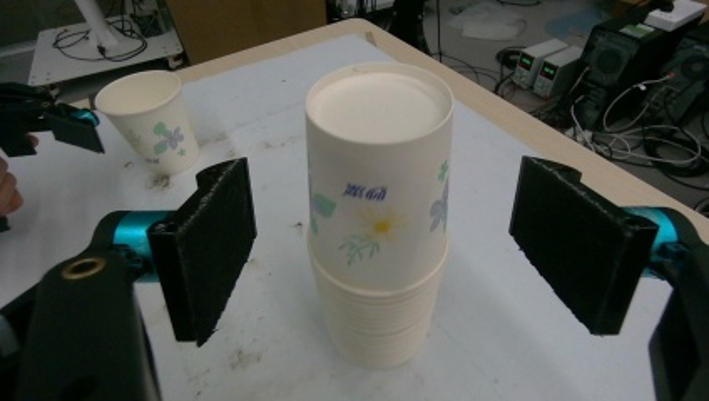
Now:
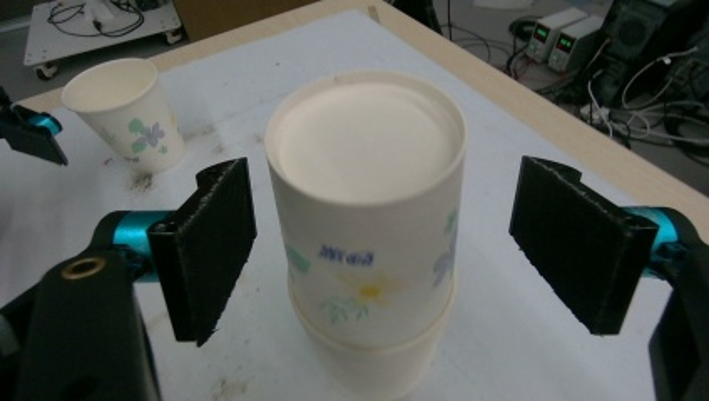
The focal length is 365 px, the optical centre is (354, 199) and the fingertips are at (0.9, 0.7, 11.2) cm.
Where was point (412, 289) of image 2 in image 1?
[414, 228]
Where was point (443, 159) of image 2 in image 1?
[437, 119]
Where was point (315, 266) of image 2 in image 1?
[339, 206]
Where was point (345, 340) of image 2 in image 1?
[359, 283]
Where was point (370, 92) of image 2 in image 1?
[380, 79]
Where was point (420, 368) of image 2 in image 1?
[418, 333]
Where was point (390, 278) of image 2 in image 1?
[398, 214]
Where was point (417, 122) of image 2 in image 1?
[416, 98]
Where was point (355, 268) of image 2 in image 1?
[371, 203]
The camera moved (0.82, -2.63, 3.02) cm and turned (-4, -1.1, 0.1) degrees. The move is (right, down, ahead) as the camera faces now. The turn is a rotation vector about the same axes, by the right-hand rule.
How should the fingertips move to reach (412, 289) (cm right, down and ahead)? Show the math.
Match in image 1: (414, 228)
Lens distortion: small
Without the rotation = (414, 228) rotated by (4, 1.1, -0.1) degrees = (421, 202)
Disparity in y = 202 − 289 = -87 px
Pixels from centre = 202 − 199 = 3 px
Depth = (focal length × move down − pixels from centre × move ahead) / disparity = (365 × (-2.63) − 3 × 3.02) / (-87) = (-959.95 − 9.06) / (-87) = -969.01 / (-87) = 11.1 cm
Right of the camera = (x − centre x) × depth / focal length = (412 − 354) × 11.1 / 365 = 1.8 cm
Down from the camera = (y − centre y) × depth / focal length = (289 − 199) × 11.1 / 365 = 2.7 cm
From the fingertips = (right, down, depth) − fingertips = (1.8, 2.7, 11.1) − (0.9, 0.7, 11.2) = (0.9, 2.0, -0.1) cm
Between the fingers? no
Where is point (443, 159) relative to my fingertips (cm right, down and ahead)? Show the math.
Match in image 1: (437, 119)
Lens distortion: small
Without the rotation = (437, 119) rotated by (4, 1.1, -0.1) degrees = (446, 91)
Disparity in y = 91 − 159 = -68 px
Pixels from centre = 91 − 199 = -108 px
Depth = (focal length × move down − pixels from centre × move ahead) / disparity = (365 × (-2.63) − (-108) × 3.02) / (-68) = (-959.95 − (-326.16)) / (-68) = -633.79 / (-68) = 9.3 cm
Right of the camera = (x − centre x) × depth / focal length = (443 − 354) × 9.3 / 365 = 2.3 cm
Down from the camera = (y − centre y) × depth / focal length = (159 − 199) × 9.3 / 365 = -1.0 cm
From the fingertips = (right, down, depth) − fingertips = (2.3, -1.0, 9.3) − (0.9, 0.7, 11.2) = (1.4, -1.7, -1.9) cm
Between the fingers? no
